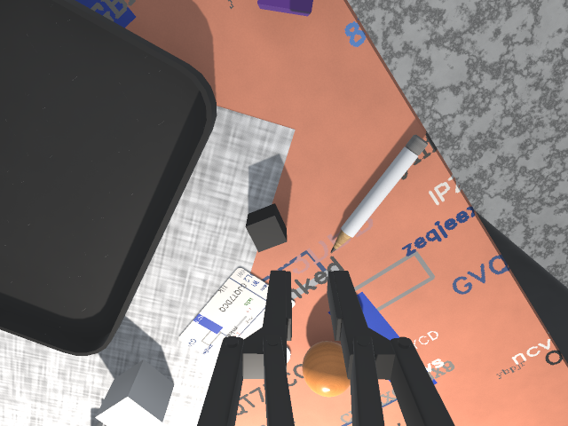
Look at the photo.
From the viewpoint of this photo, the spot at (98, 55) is twenty-one centimetres away.
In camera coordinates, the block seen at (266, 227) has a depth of twenty-four centimetres.
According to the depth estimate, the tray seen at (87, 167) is twenty-four centimetres from the camera.
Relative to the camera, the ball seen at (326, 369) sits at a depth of twenty-seven centimetres.
